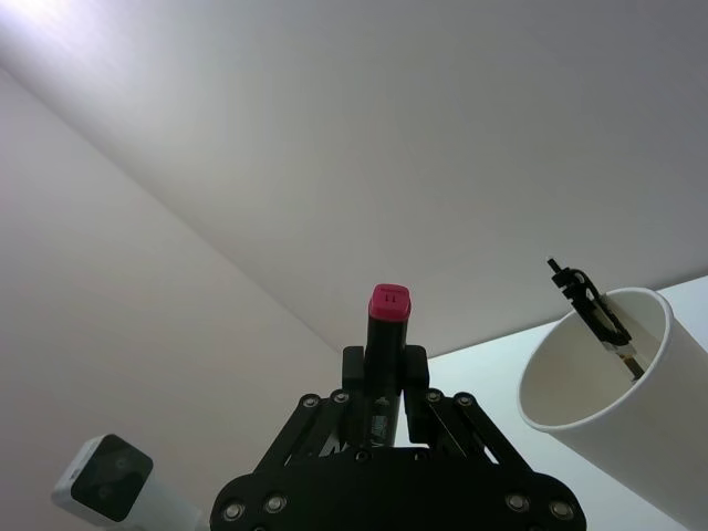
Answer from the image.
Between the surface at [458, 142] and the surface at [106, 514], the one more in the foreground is the surface at [106, 514].
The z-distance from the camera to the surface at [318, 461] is 11.5cm.
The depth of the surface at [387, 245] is 59.8cm.
